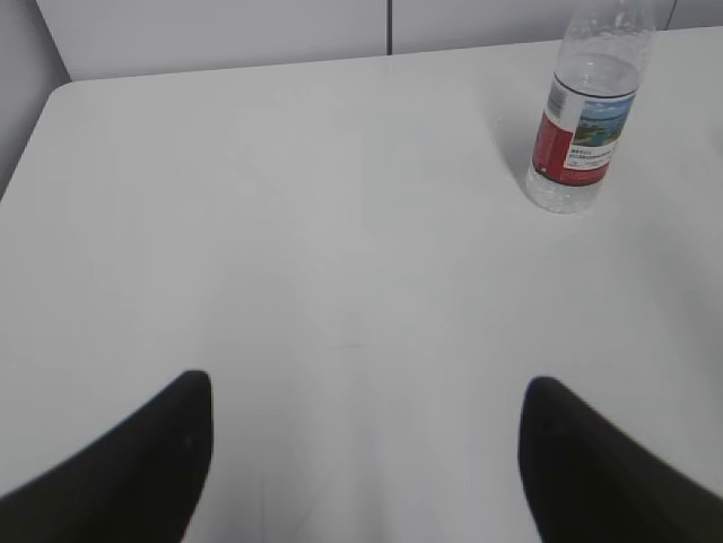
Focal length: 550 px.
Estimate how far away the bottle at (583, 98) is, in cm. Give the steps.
Real span ≈ 6.1 cm
Opposite edges: (551, 87), (628, 115)
Apparent span = √((628 − 551)² + (115 − 87)²) = 82 px
Depth = focal length × real span ÷ apparent span = 550 × 6.1 ÷ 82 = 40.9 cm
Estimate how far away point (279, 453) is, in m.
0.355
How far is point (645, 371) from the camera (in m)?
0.384
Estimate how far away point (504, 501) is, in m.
0.330
